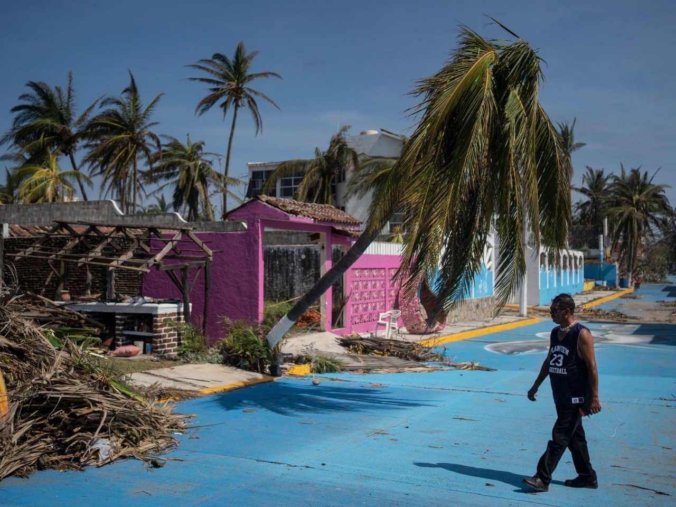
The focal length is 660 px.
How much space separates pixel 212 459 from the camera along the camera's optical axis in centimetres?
681

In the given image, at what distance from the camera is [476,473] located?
6.38 metres

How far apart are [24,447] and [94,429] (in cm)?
70

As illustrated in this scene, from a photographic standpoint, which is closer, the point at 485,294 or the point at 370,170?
the point at 485,294

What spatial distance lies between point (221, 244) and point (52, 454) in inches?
342

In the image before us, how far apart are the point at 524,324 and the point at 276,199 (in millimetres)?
13441

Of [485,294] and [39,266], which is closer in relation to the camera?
[39,266]

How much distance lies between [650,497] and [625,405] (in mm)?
4409

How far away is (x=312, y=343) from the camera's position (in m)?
14.5

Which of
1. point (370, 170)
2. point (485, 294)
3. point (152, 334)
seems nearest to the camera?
point (152, 334)

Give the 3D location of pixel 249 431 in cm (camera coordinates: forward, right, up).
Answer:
(803, -108, -216)

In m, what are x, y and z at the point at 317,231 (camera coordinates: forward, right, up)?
(17.02, -0.52, 0.58)

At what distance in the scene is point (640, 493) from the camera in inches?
230

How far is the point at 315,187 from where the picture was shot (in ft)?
132

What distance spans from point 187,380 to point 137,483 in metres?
4.78

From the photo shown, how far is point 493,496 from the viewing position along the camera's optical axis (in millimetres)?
5717

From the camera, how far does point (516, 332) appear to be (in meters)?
22.1

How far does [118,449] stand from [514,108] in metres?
6.24

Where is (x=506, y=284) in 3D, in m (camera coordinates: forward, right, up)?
(9.09, 2.33, -0.43)

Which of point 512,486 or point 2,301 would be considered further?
point 2,301

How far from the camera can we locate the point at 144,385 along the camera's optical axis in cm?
942

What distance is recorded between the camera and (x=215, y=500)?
5.58 metres

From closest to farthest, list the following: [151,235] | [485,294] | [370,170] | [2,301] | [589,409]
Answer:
[589,409]
[2,301]
[151,235]
[485,294]
[370,170]
